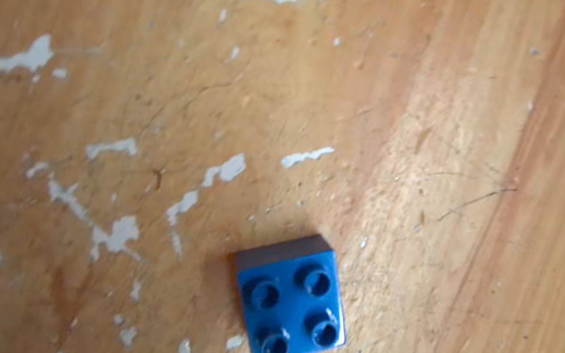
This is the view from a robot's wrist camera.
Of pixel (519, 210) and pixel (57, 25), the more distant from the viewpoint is pixel (519, 210).
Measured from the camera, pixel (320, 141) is 151mm away.
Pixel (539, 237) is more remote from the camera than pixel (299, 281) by 33mm.
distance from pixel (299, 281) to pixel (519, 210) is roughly 98mm
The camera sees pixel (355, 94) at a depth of 151mm.
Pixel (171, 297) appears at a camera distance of 150mm.
